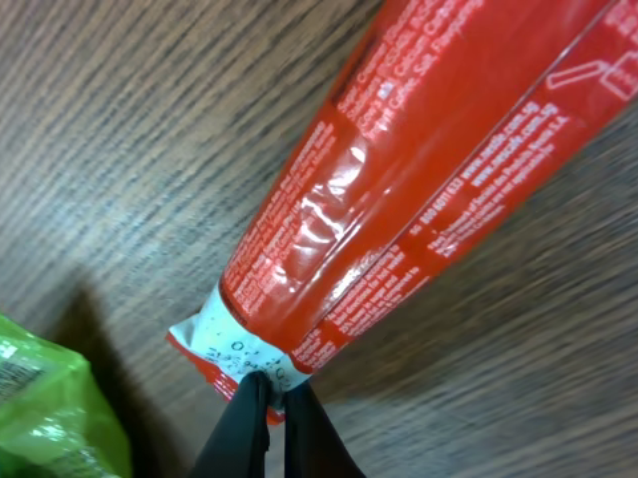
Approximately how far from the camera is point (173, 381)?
0.104 meters

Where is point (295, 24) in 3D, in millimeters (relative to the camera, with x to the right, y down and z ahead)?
(-4, -39, 78)

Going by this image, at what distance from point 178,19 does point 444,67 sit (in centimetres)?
5.4

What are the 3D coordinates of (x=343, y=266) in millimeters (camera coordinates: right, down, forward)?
(4, 4, 71)

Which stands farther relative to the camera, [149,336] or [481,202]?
[149,336]

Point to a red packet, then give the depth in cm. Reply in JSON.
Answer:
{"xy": [414, 173], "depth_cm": 6.3}

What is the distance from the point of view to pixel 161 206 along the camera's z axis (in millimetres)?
92

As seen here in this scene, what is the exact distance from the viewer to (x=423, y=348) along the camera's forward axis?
0.091 m

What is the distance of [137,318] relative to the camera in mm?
101

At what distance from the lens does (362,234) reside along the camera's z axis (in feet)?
0.225

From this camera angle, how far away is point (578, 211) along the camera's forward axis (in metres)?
0.079

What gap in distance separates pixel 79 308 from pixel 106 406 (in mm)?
26

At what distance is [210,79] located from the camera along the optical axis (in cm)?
8.3

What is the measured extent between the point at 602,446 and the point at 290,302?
0.069 m

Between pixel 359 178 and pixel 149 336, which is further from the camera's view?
pixel 149 336

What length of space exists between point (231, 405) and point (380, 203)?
4.4 cm

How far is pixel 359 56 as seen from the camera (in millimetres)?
64

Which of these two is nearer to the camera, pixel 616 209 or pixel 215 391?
pixel 616 209
